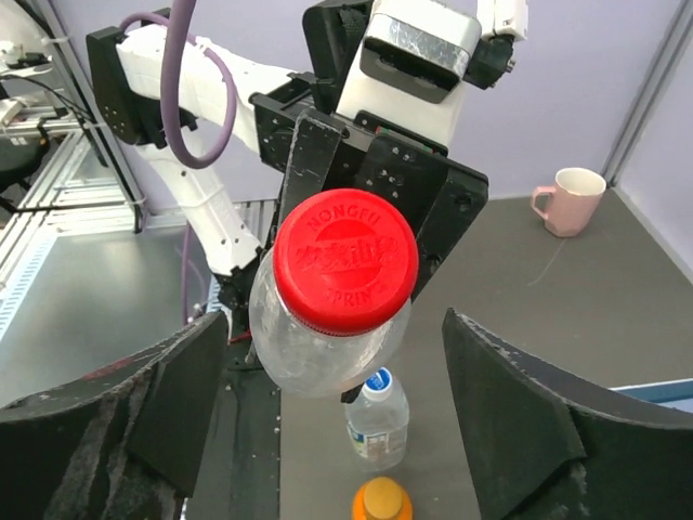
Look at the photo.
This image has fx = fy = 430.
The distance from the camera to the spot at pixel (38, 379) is 64.8 centimeters.
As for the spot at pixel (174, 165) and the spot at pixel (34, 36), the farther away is the spot at pixel (34, 36).
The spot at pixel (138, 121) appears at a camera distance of 44.4 centimeters.
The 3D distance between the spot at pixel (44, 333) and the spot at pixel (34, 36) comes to 46.7 centimeters.
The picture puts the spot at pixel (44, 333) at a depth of 70.6 centimeters.
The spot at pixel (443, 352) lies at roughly 65.2 centimeters from the camera.
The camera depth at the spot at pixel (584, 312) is 68.9 centimeters.
